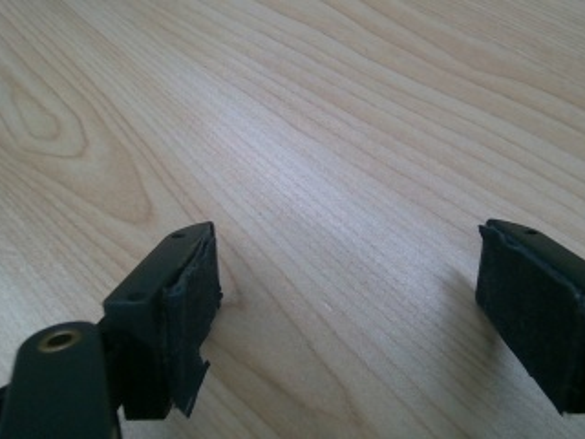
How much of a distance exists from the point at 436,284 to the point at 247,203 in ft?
0.193

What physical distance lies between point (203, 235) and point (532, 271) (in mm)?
64

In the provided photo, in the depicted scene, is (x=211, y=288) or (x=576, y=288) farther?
(x=211, y=288)

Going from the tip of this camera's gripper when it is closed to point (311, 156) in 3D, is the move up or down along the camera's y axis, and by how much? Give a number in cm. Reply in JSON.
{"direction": "up", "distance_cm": 2.7}

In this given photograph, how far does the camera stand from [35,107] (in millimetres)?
147

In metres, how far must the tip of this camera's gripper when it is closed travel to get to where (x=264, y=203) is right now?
0.028

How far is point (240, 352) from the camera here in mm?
99

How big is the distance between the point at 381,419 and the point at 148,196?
0.090 m

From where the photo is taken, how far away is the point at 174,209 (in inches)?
4.78

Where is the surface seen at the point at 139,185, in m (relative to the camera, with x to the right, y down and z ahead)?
(-0.047, -0.011, 0.127)

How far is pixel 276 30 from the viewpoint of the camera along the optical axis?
0.537 feet

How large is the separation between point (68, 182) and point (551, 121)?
16.2cm

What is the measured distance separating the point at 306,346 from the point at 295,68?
0.339ft

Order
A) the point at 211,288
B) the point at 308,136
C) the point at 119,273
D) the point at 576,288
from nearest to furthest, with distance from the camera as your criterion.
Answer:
the point at 576,288
the point at 211,288
the point at 119,273
the point at 308,136

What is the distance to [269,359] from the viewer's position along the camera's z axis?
3.86 inches

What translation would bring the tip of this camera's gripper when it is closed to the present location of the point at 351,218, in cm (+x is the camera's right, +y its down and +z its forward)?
(0.2, -0.7, 0.5)

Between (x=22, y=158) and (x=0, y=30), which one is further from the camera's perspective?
(x=0, y=30)

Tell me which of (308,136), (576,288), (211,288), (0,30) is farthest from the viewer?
(0,30)

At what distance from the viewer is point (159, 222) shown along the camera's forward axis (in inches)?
4.71

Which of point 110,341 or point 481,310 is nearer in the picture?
point 110,341

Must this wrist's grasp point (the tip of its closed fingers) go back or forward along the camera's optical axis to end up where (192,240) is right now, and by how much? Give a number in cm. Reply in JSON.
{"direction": "back", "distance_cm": 3.0}

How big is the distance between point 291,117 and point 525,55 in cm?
9.7

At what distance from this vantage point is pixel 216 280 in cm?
10.2

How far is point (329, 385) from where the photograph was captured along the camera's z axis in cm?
9.4

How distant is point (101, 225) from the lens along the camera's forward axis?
12.0cm

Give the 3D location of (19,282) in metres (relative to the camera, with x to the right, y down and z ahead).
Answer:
(-0.074, 0.017, 0.112)

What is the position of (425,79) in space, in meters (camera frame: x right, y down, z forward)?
(0.050, -0.052, 0.145)
